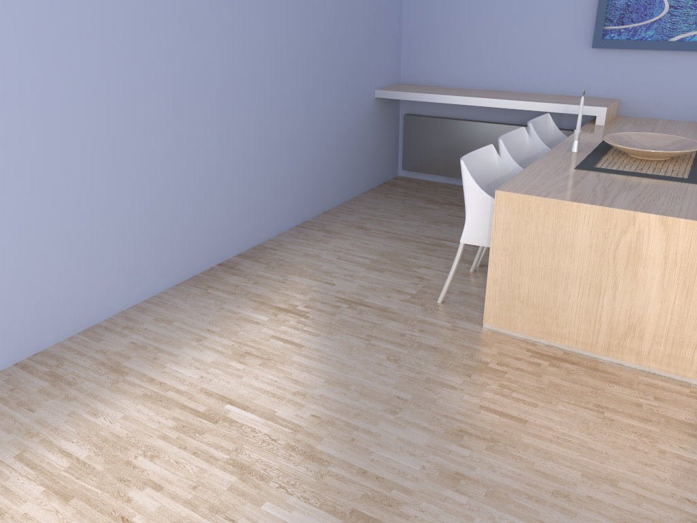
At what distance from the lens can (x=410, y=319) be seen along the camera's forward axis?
3.14m

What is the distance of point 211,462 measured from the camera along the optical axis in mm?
2168

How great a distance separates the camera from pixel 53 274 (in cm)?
284

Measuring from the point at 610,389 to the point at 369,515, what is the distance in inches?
49.2

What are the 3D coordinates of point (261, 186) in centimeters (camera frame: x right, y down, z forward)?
(-58, -50, 402)

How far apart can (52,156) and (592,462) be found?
2.57 m

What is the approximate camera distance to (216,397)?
2525 mm

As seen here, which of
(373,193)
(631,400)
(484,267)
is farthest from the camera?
(373,193)

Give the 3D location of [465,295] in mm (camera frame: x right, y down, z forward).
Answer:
(658, 192, 3380)

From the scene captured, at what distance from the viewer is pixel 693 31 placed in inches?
159

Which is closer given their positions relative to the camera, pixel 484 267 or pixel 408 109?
pixel 484 267

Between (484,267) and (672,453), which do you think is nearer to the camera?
(672,453)

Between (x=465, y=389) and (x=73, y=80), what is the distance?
221 cm

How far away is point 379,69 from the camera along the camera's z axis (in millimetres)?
5008

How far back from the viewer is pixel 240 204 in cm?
387

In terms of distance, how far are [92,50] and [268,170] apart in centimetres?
147

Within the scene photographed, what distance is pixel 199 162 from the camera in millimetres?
3490

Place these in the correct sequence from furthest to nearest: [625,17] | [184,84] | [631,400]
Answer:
1. [625,17]
2. [184,84]
3. [631,400]

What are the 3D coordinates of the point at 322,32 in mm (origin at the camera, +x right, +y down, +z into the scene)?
(-184, -1608, 4237)

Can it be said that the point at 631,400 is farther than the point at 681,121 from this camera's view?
No

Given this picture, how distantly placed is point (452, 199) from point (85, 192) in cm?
300

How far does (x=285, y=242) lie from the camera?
415 centimetres

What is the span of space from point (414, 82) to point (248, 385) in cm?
357
